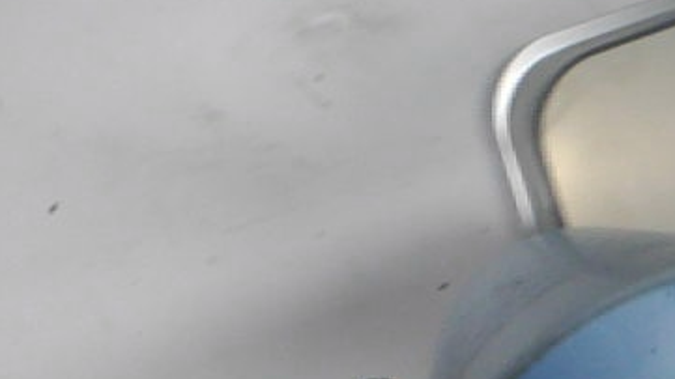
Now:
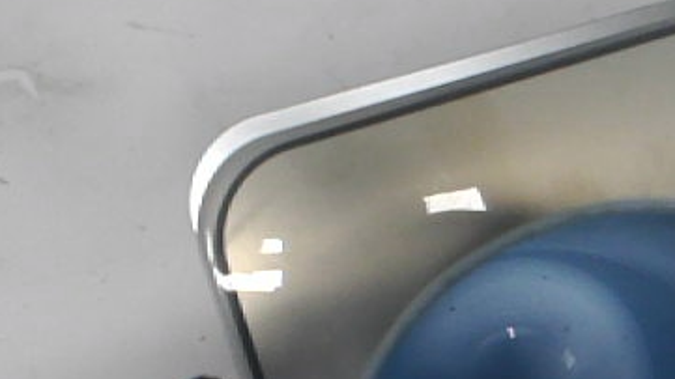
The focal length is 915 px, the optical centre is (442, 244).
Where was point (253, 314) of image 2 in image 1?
[566, 194]
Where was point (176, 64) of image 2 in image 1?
[461, 0]
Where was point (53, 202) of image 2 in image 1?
[366, 120]
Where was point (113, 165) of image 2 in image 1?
[413, 87]
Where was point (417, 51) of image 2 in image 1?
out of view
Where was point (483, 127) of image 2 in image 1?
out of view
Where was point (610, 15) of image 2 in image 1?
out of view
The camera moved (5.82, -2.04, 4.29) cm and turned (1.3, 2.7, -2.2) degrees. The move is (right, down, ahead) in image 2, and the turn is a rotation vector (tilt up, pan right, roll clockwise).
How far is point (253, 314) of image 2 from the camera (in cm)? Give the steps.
Same point in image 1: (566, 194)
Lens distortion: small
Corrected for the turn = (566, 194) rotated by (-1.3, -2.7, 2.2) degrees = (524, 219)
Parallax in x = 524 − 253 = 271 px
Pixels from centre = 524 − 442 = 82 px
Depth = (focal length × move right − pixels from centre × move ahead) / parallax = (915 × 5.82 − 82 × 4.29) / 271 = (5325.3 − 351.78) / 271 = 4973.52 / 271 = 18.4 cm
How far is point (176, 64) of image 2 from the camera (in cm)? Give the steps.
Same point in image 1: (461, 0)
Lens distortion: small
Corrected for the turn = (461, 0) rotated by (-1.3, -2.7, 2.2) degrees = (427, 22)
Parallax in x = 427 − 176 = 251 px
Pixels from centre = 427 − 442 = -15 px
Depth = (focal length × move right − pixels from centre × move ahead) / parallax = (915 × 5.82 − (-15) × 4.29) / 251 = (5325.3 − (-64.35)) / 251 = 5389.65 / 251 = 21.5 cm
